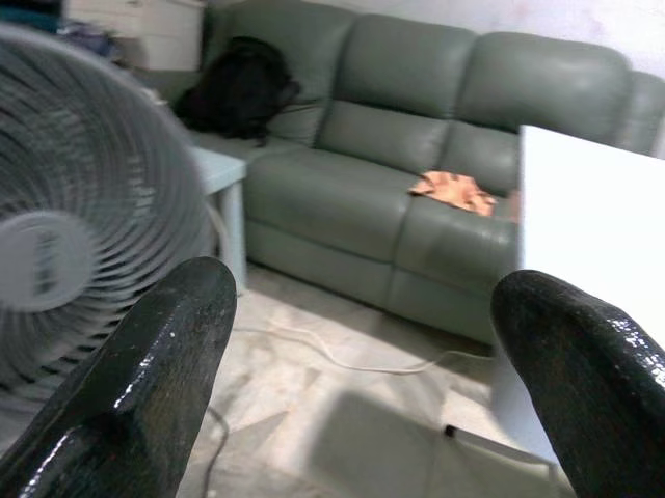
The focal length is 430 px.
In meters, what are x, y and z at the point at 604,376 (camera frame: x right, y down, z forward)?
(0.040, 0.020, 0.065)

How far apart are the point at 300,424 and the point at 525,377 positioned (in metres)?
1.036

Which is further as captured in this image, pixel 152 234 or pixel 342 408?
pixel 342 408

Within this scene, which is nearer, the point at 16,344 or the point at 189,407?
the point at 189,407

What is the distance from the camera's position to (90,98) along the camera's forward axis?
27.8 centimetres

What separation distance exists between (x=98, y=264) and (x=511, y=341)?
0.305 metres

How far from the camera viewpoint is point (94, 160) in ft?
0.966

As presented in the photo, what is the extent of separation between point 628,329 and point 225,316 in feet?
0.249

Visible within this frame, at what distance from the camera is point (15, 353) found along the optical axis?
28.1 cm

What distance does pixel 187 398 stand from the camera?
7.3 cm

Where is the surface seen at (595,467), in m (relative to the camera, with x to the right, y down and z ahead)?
(0.040, 0.034, 0.067)

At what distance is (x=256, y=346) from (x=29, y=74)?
3.471 feet

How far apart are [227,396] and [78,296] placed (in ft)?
2.770

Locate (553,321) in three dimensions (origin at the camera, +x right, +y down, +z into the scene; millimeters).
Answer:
(40, 14, 79)

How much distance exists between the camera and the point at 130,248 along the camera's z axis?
0.332 meters

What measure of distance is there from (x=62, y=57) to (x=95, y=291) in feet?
0.520

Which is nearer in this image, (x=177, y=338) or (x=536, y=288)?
(x=177, y=338)

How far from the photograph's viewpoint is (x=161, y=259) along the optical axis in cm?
35.5

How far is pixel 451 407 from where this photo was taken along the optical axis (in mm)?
1143

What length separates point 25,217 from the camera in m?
0.264

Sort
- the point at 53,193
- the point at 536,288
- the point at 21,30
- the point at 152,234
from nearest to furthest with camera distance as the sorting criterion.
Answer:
1. the point at 536,288
2. the point at 21,30
3. the point at 53,193
4. the point at 152,234

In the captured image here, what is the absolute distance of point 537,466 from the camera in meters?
1.022

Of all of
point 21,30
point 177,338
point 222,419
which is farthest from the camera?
point 222,419
